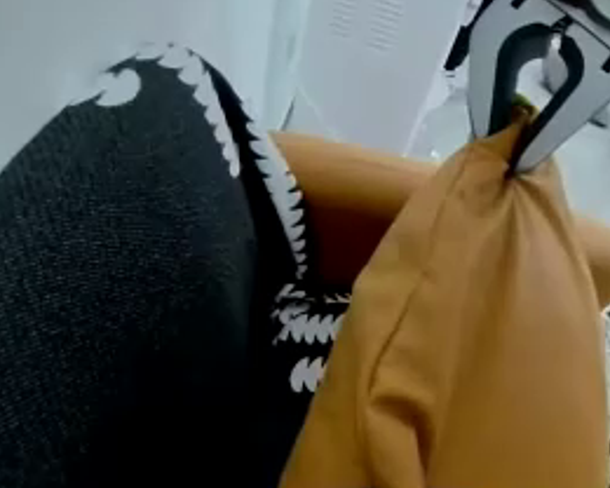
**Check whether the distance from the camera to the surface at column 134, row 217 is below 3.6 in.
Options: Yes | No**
No

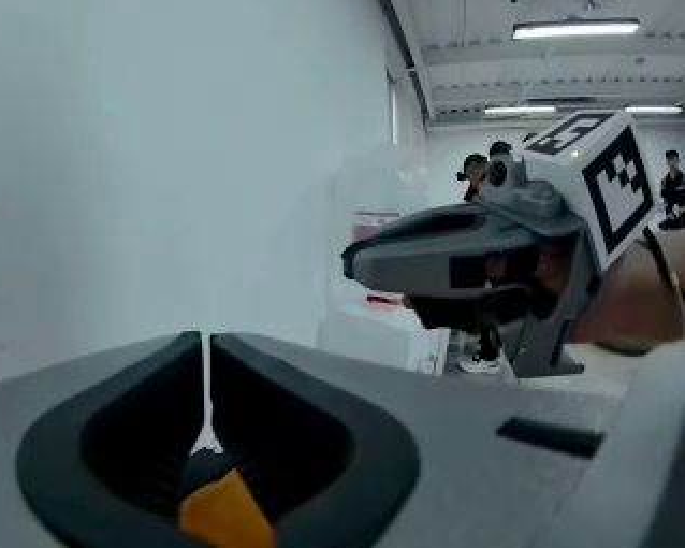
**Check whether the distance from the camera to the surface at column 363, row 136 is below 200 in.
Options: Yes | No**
Yes

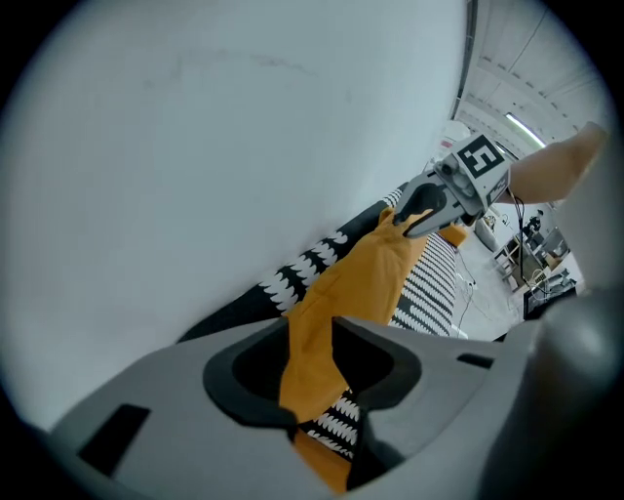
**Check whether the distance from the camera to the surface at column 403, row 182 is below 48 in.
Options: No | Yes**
Yes

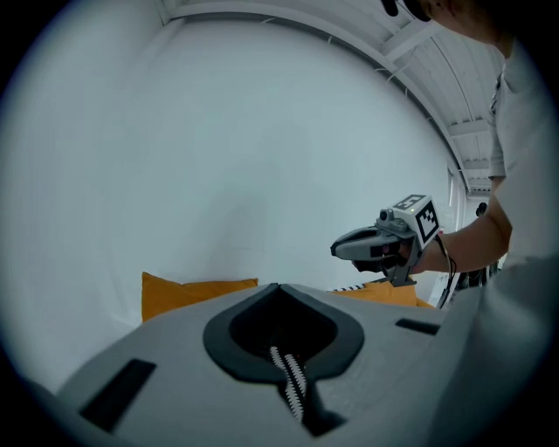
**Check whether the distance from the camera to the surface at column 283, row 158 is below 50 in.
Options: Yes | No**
Yes

